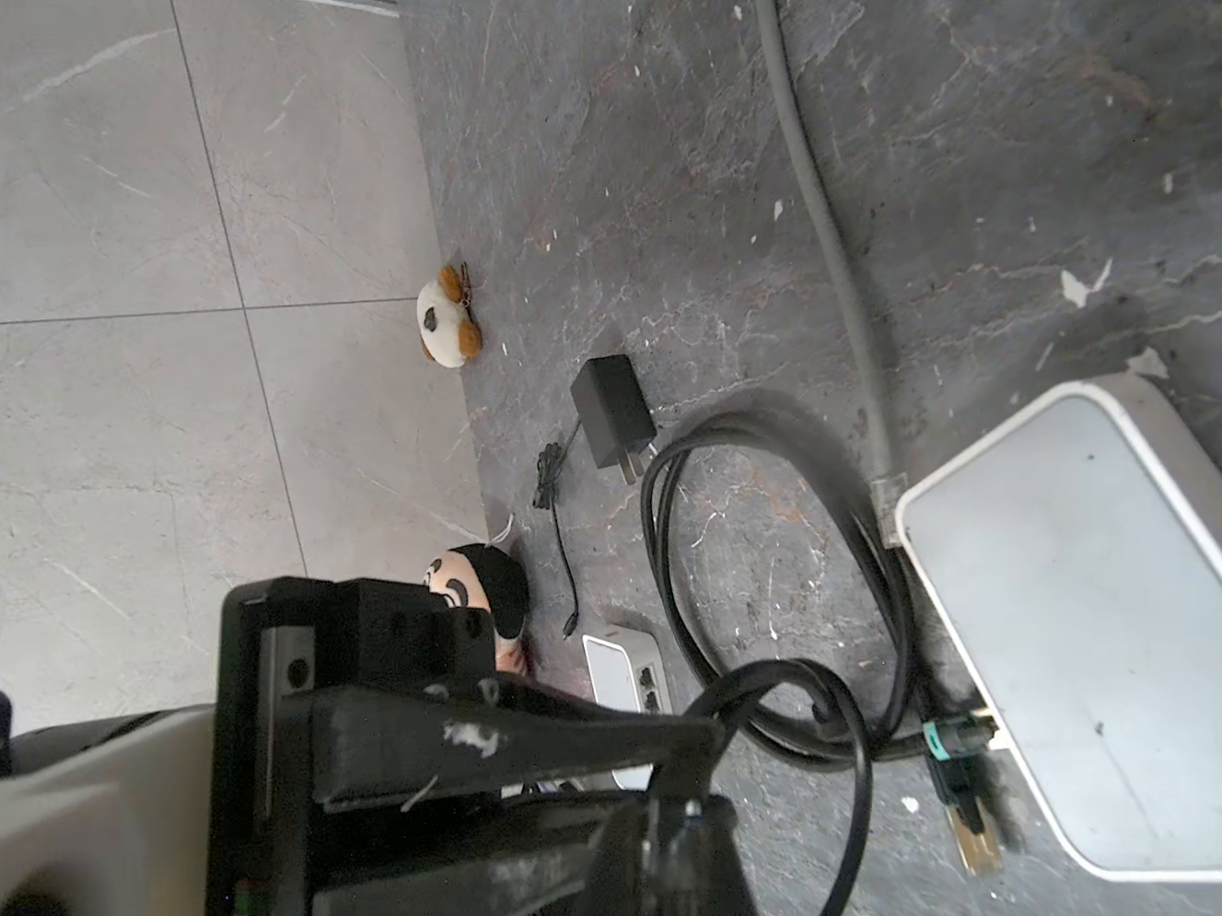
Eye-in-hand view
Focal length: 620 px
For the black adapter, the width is 3.9 cm.
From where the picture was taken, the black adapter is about 33.3 cm away.
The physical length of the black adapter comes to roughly 6.6 cm.
